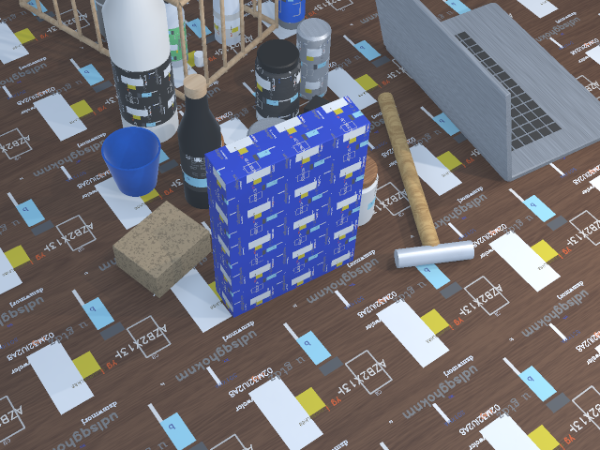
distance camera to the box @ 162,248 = 1.25 metres
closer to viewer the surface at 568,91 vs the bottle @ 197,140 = The bottle @ 197,140
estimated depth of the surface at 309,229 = 1.18 metres
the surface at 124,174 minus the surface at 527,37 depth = -0.28 metres
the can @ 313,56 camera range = 1.42 metres
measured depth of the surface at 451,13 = 1.64 metres
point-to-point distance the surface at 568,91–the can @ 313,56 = 0.44 metres
